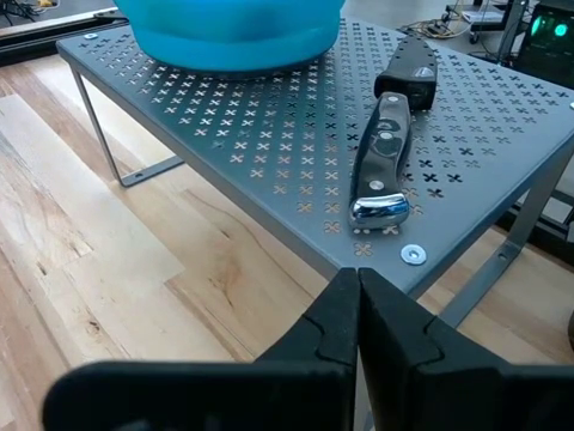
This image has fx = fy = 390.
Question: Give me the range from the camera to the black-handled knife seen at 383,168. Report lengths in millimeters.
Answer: about 157 mm

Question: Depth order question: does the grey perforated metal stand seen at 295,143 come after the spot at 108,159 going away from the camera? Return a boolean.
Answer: false

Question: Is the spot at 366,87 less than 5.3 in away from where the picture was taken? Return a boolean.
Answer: false

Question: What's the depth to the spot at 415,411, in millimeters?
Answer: about 56 mm

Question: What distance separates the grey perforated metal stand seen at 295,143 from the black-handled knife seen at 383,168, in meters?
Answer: about 0.056 m

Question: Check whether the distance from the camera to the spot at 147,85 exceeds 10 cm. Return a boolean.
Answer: true

